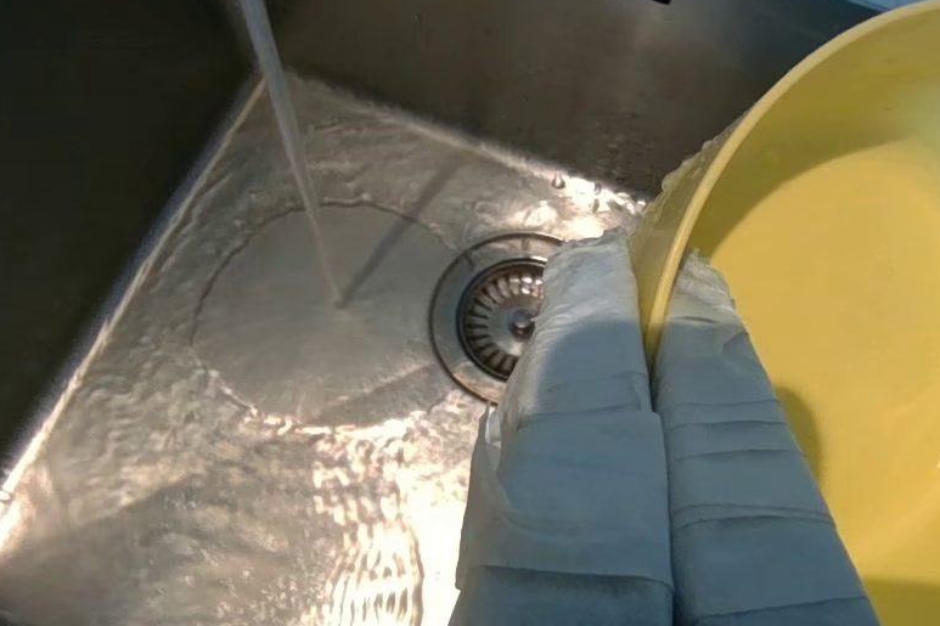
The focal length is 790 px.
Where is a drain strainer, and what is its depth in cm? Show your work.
Location: (489, 285)
Edges: (462, 385), (507, 233)
Apparent size = √((507 - 462)² + (385 - 233)²) = 159 px
Physical size ≈ 10.6 cm
Distance from the camera = focal length · physical size / apparent size = 790 · 10.6 / 159 = 52.7 cm
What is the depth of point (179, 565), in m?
0.43
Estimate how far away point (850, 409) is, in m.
0.18
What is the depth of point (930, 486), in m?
0.19
